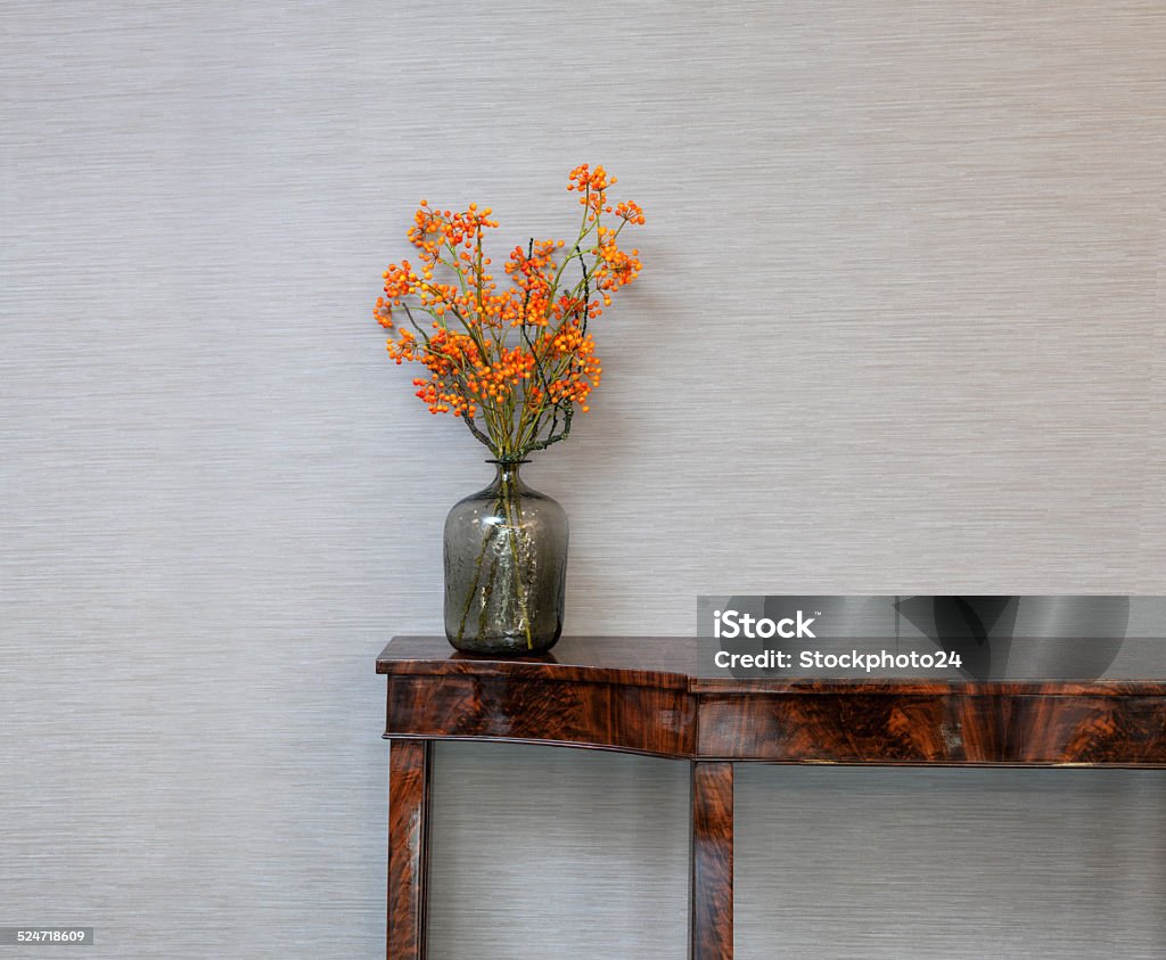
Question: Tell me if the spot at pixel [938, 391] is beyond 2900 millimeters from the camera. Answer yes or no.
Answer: no

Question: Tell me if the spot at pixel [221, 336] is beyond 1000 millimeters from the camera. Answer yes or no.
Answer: yes

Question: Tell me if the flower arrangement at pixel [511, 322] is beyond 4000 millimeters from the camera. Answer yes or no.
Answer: no

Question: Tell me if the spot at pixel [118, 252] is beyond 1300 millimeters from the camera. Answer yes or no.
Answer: yes

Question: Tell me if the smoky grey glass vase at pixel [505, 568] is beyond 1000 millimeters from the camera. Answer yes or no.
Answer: yes

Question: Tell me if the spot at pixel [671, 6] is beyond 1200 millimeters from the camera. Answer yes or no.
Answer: yes

